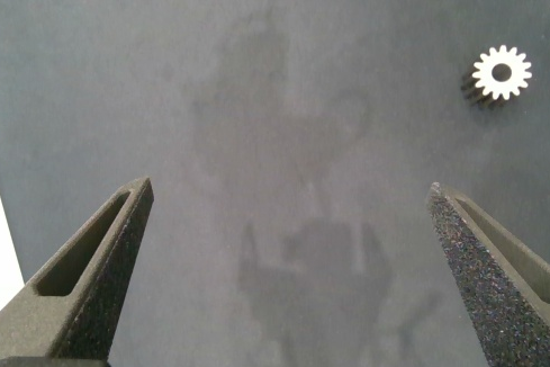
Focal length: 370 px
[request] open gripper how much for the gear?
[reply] That'd be about 4.0 cm.
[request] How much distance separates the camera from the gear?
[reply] 29.5 cm or so.
